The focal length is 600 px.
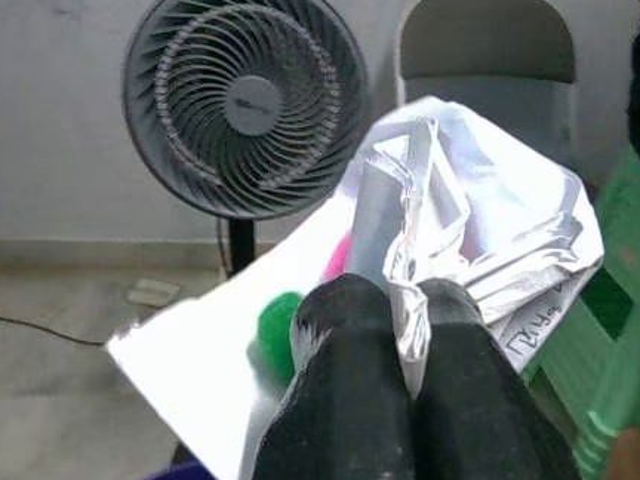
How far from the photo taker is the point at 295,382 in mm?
72

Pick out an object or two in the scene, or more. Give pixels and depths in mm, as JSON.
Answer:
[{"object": "crumpled white wrapper", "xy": [462, 224], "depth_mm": 112}]

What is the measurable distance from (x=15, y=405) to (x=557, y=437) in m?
1.21

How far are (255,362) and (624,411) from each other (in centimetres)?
93.6

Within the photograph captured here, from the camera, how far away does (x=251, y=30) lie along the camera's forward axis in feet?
2.03

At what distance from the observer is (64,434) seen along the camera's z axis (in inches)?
40.75

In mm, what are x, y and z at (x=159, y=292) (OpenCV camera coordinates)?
(-369, 122, 1402)

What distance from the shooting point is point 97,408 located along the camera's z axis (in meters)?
1.09

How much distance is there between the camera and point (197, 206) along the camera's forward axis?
664 millimetres

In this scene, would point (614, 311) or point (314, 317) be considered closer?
point (314, 317)

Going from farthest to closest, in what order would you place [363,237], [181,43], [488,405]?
[181,43] → [363,237] → [488,405]

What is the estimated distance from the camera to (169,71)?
2.003 feet

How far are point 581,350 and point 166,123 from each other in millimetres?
763

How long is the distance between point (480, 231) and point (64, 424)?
43.40 inches

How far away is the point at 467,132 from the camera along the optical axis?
0.12 metres

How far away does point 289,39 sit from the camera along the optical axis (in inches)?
24.84

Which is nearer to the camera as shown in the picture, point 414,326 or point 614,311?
point 414,326

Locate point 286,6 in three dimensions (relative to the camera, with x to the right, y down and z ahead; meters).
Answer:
(-0.033, -0.233, 0.620)
